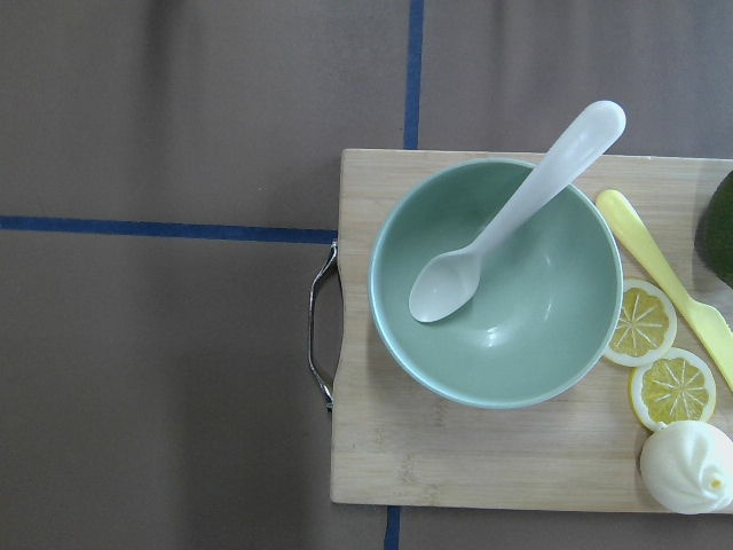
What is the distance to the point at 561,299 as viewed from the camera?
31.5 cm

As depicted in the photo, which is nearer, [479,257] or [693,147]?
[479,257]

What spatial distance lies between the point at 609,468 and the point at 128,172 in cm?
38.9

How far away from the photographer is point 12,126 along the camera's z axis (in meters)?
0.378

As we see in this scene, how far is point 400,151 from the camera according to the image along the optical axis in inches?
14.22

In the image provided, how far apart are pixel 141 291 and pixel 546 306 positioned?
10.75 inches

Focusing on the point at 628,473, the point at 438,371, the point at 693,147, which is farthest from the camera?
the point at 693,147

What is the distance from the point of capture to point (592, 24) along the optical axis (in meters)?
0.381

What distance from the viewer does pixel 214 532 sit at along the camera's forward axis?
36.5 cm

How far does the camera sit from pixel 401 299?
0.324 m

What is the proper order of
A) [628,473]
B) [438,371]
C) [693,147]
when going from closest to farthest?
1. [438,371]
2. [628,473]
3. [693,147]

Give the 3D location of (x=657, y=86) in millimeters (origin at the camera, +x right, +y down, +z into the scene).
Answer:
(207, -134, 378)

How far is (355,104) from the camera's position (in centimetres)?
37.9

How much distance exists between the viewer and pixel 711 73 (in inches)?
14.89

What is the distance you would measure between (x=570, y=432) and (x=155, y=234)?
31.6 cm

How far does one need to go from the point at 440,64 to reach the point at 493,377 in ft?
0.732

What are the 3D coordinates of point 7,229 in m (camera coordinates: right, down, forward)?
(-0.256, -0.031, 0.375)

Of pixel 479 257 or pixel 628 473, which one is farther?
pixel 628 473

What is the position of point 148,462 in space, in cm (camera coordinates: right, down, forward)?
(-15.2, 13.1, 36.7)

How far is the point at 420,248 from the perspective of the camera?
327 mm

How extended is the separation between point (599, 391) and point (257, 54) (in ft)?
1.096

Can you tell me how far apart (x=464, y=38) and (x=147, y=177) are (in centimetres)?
24.8

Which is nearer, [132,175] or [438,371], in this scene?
[438,371]
